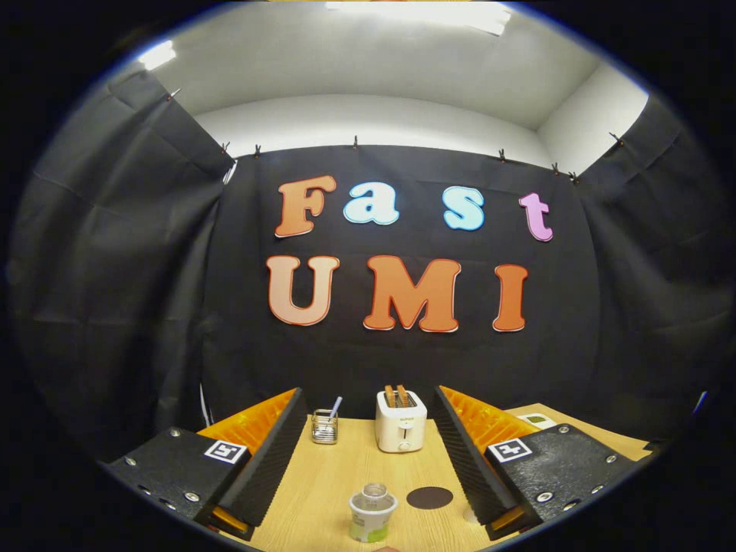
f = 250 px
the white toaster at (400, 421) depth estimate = 19.2in
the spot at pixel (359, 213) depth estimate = 38.3in
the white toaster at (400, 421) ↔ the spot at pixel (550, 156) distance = 116.0in
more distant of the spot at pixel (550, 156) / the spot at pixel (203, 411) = the spot at pixel (550, 156)
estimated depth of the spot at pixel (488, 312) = 33.3in
